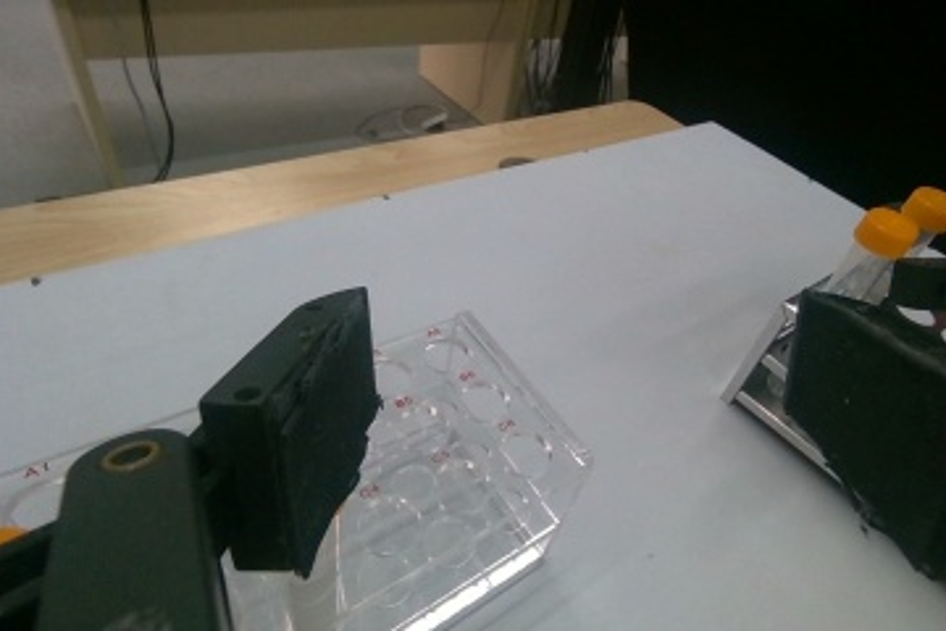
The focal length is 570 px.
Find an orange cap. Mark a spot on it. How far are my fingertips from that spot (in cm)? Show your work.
Where the fingertips would meet: at (573, 325), depth ~ 11.2 cm
Orange cap: at (884, 230), depth ~ 22.7 cm
Ahead = object depth - fingertip depth = 22.7 - 11.2 = 11.5 cm
Right of the fingertips ~ 13.5 cm
Down from the fingertips ~ -3.6 cm
Straight-line distance = sqrt(ahead**2 + right**2 + down**2) = sqrt(11.5**2 + 13.5**2 + (-3.6)**2) = 18.1 cm
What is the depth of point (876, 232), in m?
0.227
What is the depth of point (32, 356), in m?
0.257
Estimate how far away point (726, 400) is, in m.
0.315
